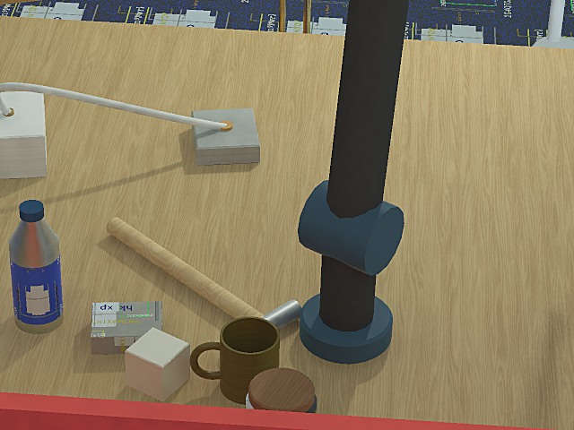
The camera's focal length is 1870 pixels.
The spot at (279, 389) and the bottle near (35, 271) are 37 cm apart.
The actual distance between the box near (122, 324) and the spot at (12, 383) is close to 16 cm.
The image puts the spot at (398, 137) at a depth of 275 cm.
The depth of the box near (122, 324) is 233 cm.
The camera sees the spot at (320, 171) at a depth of 267 cm.
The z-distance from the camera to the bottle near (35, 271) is 230 cm.
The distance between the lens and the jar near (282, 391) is 212 cm.
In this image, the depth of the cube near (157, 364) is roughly 223 cm.
